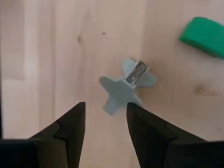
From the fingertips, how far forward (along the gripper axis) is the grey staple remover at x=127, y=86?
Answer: ~2.9 centimeters
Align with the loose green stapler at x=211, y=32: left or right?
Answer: right
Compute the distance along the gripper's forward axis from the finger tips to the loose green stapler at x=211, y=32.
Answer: ~1.5 centimeters
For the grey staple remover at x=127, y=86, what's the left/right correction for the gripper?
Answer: 1.9 centimeters right
